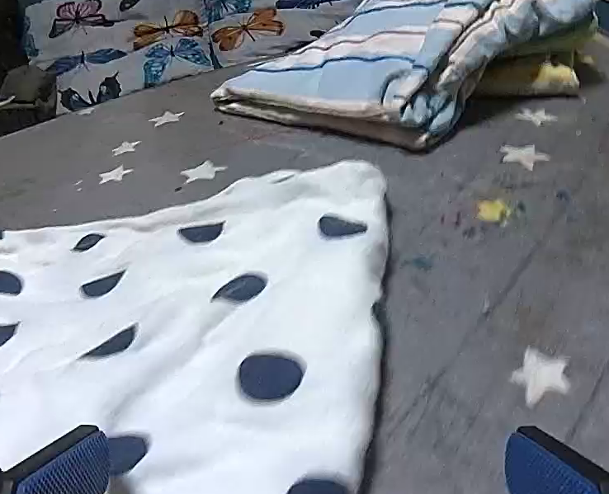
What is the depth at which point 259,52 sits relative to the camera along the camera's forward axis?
1.665 m

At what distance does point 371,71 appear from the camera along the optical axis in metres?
0.360

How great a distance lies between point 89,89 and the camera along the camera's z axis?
64.49 inches

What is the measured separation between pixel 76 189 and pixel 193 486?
0.303m

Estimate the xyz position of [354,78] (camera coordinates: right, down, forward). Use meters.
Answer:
(0.030, -0.103, 0.366)

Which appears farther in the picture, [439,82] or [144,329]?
[439,82]

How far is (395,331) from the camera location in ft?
0.756

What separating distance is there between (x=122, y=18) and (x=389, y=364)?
5.771ft

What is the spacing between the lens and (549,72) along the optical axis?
36.8 centimetres

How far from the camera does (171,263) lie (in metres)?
0.244

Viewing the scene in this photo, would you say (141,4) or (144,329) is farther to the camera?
(141,4)

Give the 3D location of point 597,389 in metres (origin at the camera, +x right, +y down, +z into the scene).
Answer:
(0.098, 0.047, 0.185)

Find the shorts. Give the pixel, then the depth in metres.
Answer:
(176, 348), 0.199 metres

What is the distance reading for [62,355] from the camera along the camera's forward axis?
204 millimetres

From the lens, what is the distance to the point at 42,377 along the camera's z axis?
192mm

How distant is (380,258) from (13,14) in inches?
75.49

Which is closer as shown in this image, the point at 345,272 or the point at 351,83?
the point at 345,272

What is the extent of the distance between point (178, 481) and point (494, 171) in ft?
0.759
